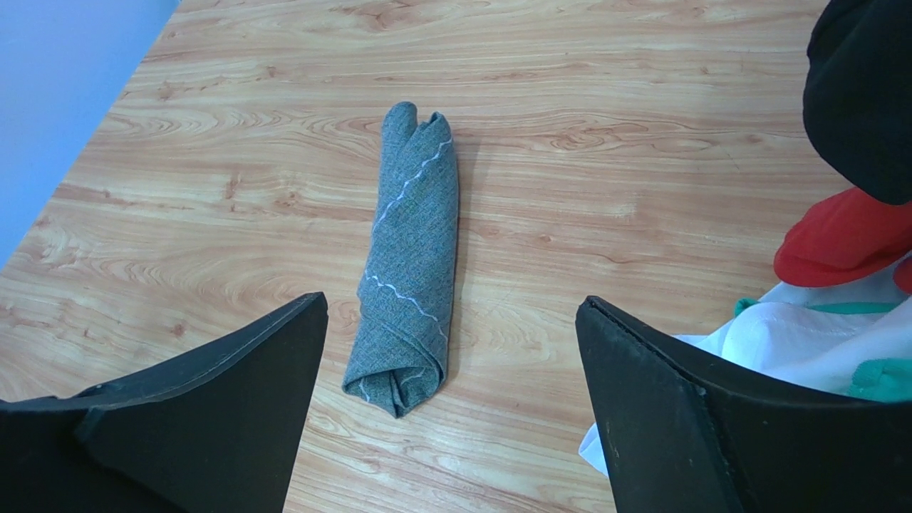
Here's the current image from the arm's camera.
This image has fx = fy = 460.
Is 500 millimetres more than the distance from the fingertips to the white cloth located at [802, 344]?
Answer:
yes
